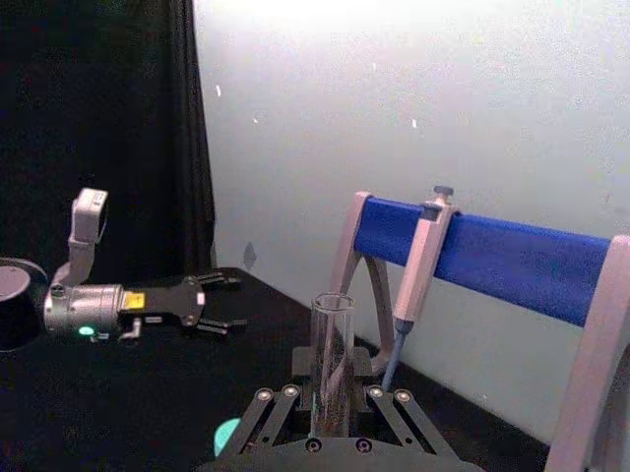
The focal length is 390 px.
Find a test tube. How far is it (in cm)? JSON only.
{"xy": [333, 383], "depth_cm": 14.3}
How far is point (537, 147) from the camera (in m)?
0.41
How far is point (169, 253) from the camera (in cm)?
111.1
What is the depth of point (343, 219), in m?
0.68
